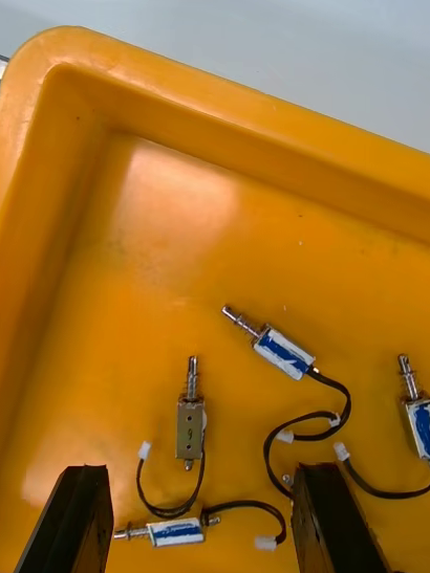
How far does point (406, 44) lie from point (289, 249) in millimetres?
119

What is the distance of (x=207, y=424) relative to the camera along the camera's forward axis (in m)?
0.228

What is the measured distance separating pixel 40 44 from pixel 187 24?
3.63 inches

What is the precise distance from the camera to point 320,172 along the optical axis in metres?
0.167

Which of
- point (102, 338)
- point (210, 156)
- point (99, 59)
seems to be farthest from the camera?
point (102, 338)

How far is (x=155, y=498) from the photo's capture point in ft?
0.767

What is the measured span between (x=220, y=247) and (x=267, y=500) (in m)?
0.143

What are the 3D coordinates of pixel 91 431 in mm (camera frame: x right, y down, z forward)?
(-70, 82, 232)

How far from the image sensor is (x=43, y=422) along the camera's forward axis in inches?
9.17

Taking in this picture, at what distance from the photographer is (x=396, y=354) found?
0.220m

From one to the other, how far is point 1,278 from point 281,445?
0.544 feet

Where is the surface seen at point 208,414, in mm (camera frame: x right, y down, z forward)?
(-4, 71, 228)

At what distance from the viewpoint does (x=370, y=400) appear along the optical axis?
0.223 m

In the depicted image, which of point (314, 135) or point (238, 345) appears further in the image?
point (238, 345)

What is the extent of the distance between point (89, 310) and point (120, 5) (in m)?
0.163

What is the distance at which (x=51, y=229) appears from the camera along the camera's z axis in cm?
20.5

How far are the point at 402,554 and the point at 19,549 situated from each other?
22.1 centimetres

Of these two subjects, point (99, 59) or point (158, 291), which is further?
point (158, 291)

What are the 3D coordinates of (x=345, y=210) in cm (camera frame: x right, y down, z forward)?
(6.7, -3.9, 21.1)

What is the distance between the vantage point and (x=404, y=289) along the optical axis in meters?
0.217

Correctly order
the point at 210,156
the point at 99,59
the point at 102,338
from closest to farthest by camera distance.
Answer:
the point at 99,59
the point at 210,156
the point at 102,338

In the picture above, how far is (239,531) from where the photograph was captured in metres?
0.233

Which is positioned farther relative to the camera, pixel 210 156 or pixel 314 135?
pixel 210 156
